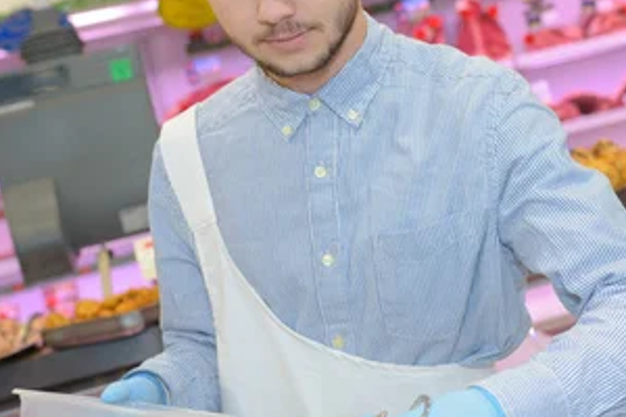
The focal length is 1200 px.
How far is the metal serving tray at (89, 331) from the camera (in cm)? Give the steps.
Edge pixels: (42, 340), (147, 321)
Actual span ≈ 30.2 cm
Apparent span = √((147 - 42)² + (340 - 321)²) = 107 px
Distance = focal length · actual span / apparent span = 1200 · 30.2 / 107 = 338.7 cm
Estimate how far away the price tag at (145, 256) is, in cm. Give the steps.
Edge pixels: (142, 237), (147, 281)
Actual span ≈ 15.3 cm
Apparent span = √((147 - 142)² + (281 - 237)²) = 44 px
Distance = focal length · actual span / apparent span = 1200 · 15.3 / 44 = 417.3 cm
